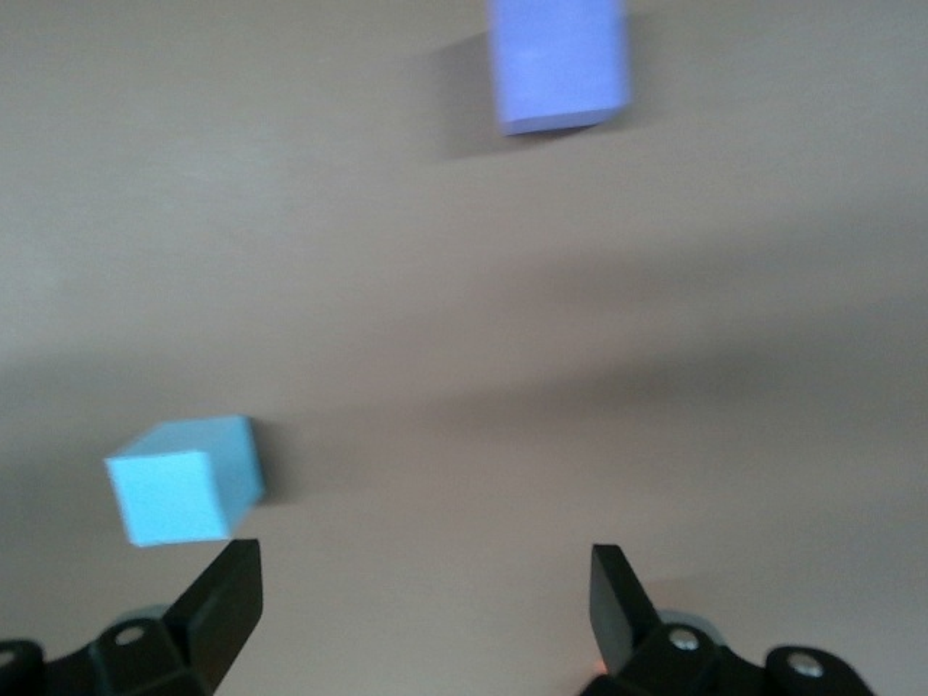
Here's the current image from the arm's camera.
Could you work out how far sideways the hand must move to line up with the blue block at (184, 482)?
Left: 16.2 centimeters
how far ahead of the gripper tips is the blue block at (184, 482) along its axis
17.8 centimeters
